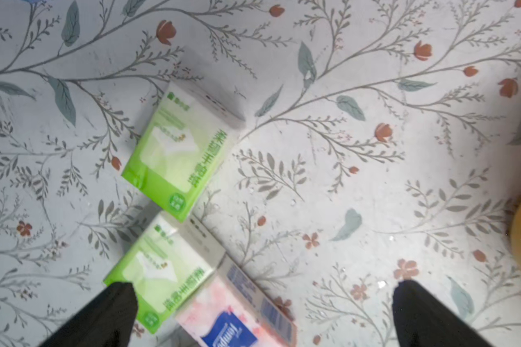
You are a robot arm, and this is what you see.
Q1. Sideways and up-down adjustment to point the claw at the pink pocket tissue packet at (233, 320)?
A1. Left by 0.7in, down by 3.9in

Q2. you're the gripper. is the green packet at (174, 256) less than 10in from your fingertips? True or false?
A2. True

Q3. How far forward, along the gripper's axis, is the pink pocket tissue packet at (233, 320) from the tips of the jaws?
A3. 2.1in

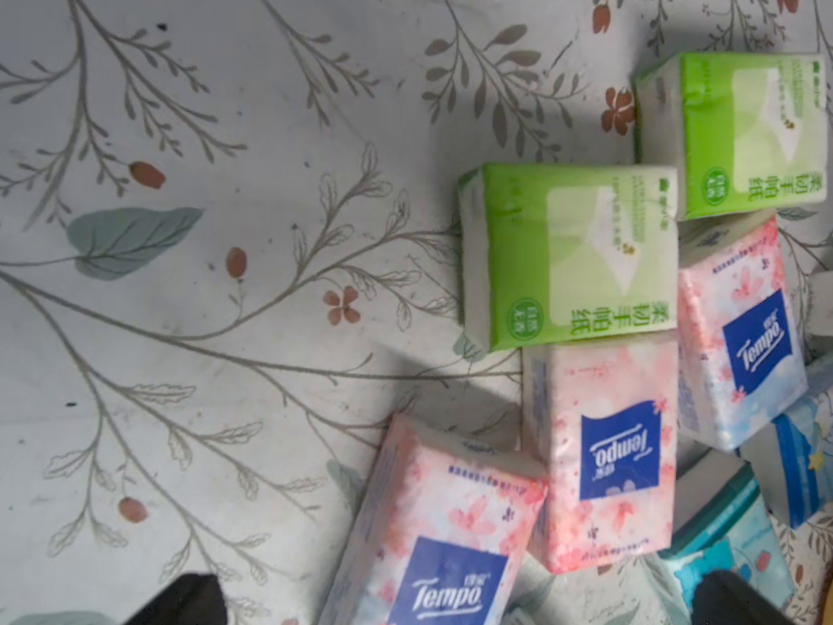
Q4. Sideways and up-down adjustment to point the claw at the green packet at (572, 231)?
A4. Right by 1.5in, up by 1.6in

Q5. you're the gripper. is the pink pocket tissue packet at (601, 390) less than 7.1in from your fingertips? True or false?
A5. True

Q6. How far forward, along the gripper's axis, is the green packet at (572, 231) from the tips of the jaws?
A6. 3.4in

